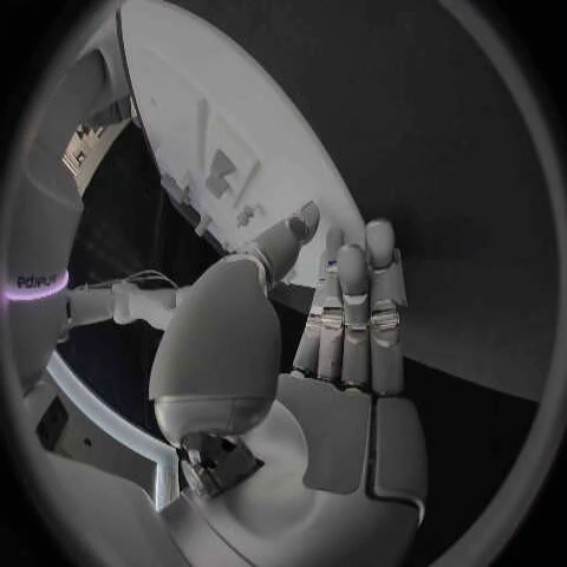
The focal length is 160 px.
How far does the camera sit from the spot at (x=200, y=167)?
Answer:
0.175 m
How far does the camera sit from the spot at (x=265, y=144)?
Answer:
0.103 m
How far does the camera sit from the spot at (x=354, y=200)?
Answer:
0.103 m
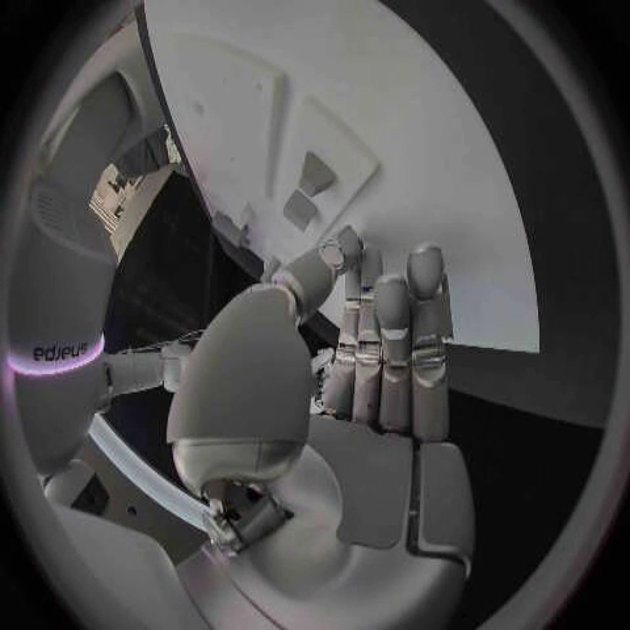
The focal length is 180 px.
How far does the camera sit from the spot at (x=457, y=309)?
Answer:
0.122 m
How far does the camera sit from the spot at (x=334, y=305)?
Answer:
0.313 m
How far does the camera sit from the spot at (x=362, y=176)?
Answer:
0.084 m
